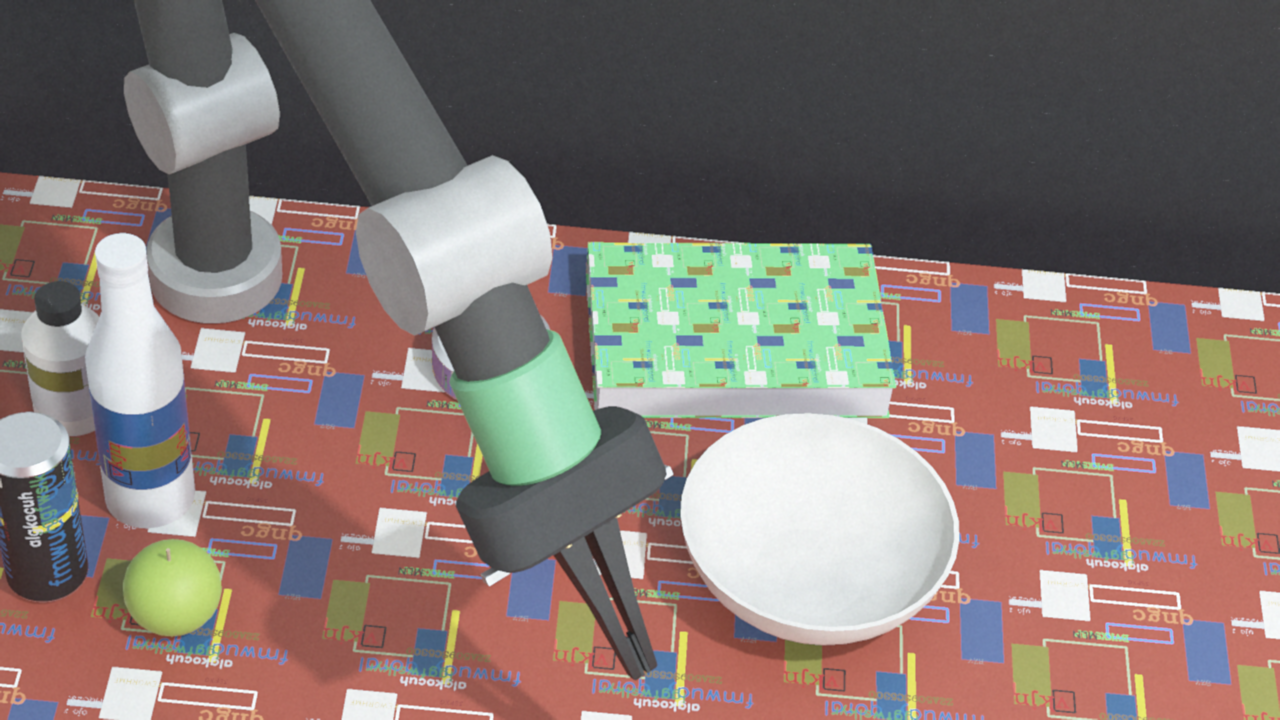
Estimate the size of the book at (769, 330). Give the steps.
Physical size ≈ 21.3 cm
Edge pixels: (590, 330), (885, 330)
Size in the image = 885 - 590 = 295 px
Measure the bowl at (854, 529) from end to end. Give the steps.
Physical size ≈ 18.1 cm
Edge pixels: (683, 529), (958, 529)
Size in the image = 958 - 683 = 275 px
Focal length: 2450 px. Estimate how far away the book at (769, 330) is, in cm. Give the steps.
Distance = focal length × physical size / size in the image = 2450 × 21.3 / 295 = 176.9 cm
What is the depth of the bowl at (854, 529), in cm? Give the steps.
Distance = focal length × physical size / size in the image = 2450 × 18.1 / 275 = 161.3 cm
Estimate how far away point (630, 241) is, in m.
1.86
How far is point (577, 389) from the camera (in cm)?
135.7
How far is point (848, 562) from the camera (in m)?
1.65
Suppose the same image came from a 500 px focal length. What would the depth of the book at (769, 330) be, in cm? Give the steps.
Distance = focal length × physical size / size in the image = 500 × 21.3 / 295 = 36.1 cm
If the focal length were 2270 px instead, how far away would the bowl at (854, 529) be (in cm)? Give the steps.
Distance = focal length × physical size / size in the image = 2270 × 18.1 / 275 = 149.4 cm
